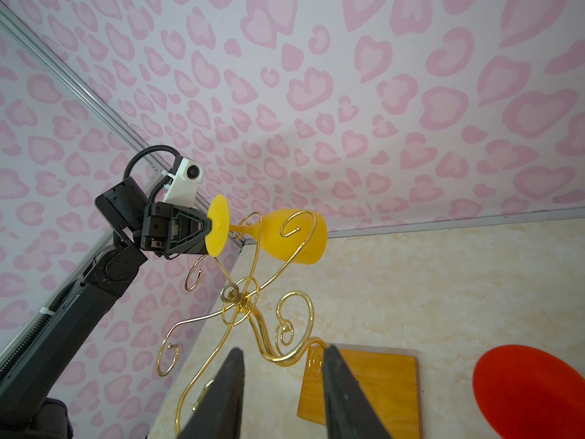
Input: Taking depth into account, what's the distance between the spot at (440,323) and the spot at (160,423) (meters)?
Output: 0.762 meters
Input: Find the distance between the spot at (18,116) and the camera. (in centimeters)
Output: 59.0 centimeters
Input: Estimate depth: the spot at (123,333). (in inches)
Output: 28.3 inches
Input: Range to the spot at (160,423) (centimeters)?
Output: 66.7 centimeters
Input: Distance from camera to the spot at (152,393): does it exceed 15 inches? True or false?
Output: True
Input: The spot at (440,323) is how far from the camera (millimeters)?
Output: 445 millimeters
